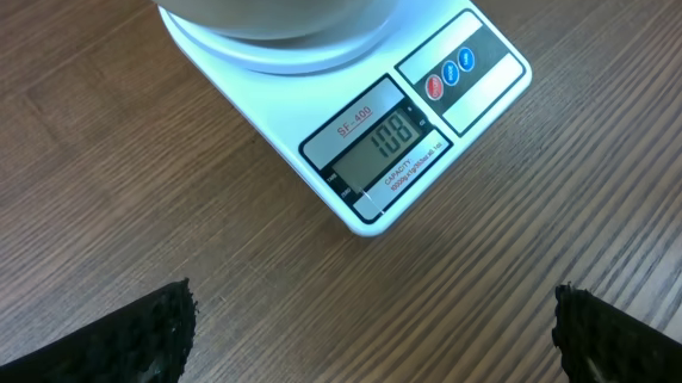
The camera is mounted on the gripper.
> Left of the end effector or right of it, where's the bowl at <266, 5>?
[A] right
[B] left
B
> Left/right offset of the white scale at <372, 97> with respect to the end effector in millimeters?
5 mm left
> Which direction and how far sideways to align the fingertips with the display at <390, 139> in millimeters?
5 mm right
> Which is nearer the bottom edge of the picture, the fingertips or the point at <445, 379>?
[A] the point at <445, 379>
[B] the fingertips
A
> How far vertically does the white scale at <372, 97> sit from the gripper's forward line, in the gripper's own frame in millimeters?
13 mm up
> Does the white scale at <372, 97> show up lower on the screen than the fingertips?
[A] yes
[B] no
B
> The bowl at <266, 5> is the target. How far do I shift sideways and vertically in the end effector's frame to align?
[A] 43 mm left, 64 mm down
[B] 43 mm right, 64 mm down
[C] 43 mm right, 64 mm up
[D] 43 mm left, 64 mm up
D
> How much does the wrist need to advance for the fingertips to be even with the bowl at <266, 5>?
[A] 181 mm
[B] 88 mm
B
